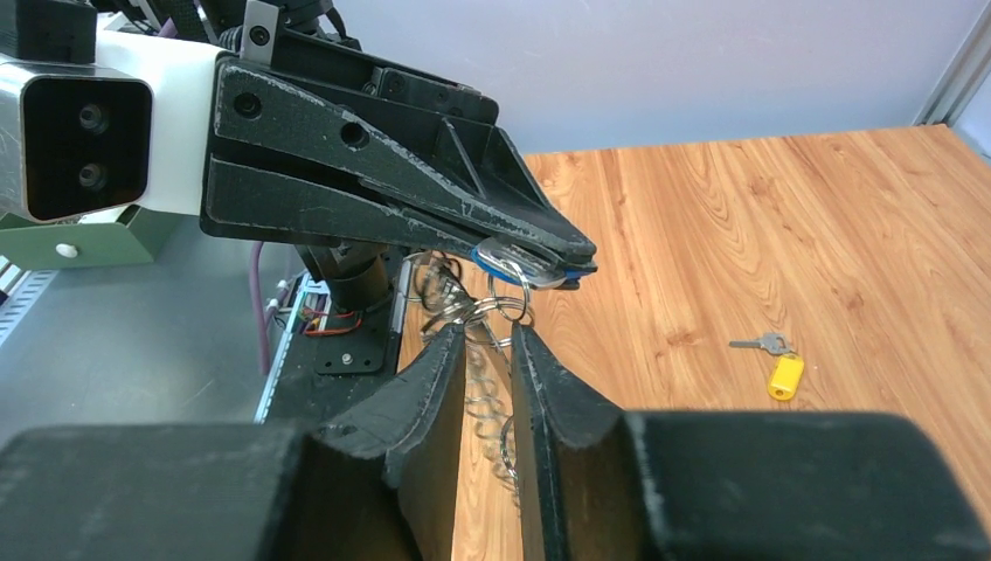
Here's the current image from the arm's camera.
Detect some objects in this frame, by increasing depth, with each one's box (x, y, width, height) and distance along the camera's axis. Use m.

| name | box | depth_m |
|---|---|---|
| yellow key tag | [768, 354, 36, 47] | 0.444 |
| silver key | [729, 333, 63, 22] | 0.476 |
| green box | [0, 206, 182, 64] | 0.610 |

